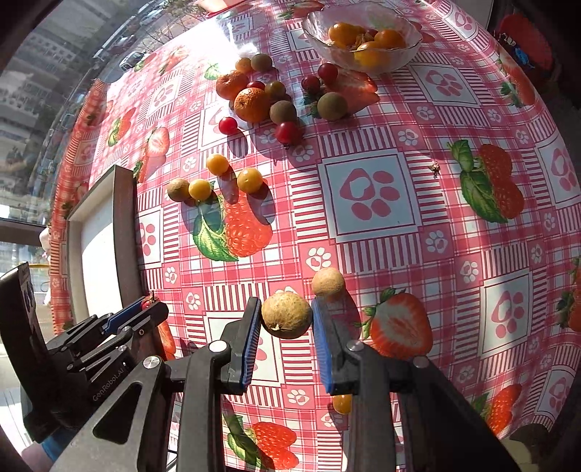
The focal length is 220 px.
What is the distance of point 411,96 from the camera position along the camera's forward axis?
159 mm

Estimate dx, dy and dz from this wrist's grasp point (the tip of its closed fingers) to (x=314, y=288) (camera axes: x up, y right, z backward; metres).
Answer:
(0.008, 0.020, -0.026)

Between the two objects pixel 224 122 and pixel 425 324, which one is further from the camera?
pixel 224 122

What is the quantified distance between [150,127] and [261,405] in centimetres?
39.1

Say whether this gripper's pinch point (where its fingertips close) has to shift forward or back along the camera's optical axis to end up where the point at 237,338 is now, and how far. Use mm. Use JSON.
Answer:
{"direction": "back", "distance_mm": 50}

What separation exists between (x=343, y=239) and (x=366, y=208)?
0.101 ft

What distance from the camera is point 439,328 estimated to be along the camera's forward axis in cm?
14.0

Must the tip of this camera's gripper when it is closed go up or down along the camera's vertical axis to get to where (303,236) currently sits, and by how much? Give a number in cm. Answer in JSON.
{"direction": "up", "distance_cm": 4.6}

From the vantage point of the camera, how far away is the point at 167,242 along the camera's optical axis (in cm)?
22.3

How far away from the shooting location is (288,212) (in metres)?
0.184

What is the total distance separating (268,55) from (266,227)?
0.208m

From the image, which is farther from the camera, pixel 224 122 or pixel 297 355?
pixel 224 122

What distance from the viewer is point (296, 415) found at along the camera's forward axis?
6.54 inches

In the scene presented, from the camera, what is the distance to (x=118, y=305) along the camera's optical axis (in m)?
0.241

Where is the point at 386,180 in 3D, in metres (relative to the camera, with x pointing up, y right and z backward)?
(0.054, 0.082, -0.163)

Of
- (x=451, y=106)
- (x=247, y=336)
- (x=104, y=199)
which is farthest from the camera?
(x=104, y=199)

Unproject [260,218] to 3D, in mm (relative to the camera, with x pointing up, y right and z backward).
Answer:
(25, -21, -192)

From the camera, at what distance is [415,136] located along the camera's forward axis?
0.513 ft

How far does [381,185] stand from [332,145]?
56 millimetres

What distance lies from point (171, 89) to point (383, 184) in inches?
13.63

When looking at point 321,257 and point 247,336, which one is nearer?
point 247,336

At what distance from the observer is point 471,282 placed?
0.441 feet

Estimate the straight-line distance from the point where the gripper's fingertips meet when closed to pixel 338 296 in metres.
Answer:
0.041

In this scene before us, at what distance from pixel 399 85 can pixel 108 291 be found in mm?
453

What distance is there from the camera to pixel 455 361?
0.131m

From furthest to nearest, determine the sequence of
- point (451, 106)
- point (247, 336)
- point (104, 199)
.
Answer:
point (104, 199), point (451, 106), point (247, 336)

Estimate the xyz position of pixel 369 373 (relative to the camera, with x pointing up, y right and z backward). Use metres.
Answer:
(-0.039, 0.026, -0.057)
